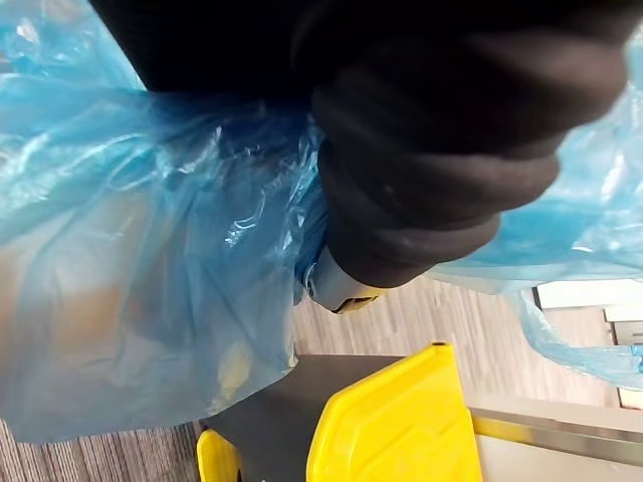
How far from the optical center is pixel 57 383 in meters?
0.098

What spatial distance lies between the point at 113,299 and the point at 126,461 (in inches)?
26.41

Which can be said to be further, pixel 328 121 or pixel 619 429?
pixel 619 429

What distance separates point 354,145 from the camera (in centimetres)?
6.1

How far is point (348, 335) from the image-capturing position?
3.264 feet

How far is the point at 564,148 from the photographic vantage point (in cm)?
9.3

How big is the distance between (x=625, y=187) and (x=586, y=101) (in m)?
0.076

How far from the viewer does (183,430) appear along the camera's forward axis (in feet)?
2.077

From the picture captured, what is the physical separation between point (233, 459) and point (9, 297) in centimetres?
68.2

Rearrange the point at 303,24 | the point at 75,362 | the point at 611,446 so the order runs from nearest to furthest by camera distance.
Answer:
1. the point at 303,24
2. the point at 75,362
3. the point at 611,446

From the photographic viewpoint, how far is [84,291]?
10.0 cm

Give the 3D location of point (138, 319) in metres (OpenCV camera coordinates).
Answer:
(-0.065, 0.023, 0.103)

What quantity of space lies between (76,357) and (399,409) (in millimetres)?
380

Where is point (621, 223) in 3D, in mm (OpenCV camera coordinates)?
(92, -9, 95)

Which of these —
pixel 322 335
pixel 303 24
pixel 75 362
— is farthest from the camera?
pixel 322 335

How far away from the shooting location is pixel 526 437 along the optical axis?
48.5 cm

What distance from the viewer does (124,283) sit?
102mm

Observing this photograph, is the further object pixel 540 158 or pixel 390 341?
pixel 390 341

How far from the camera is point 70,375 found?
0.099 m

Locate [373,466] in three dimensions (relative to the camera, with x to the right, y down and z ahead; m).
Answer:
(0.050, 0.241, 0.342)

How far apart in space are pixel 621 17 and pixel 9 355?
169 mm

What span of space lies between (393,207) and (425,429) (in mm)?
454

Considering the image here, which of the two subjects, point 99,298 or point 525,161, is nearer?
point 525,161
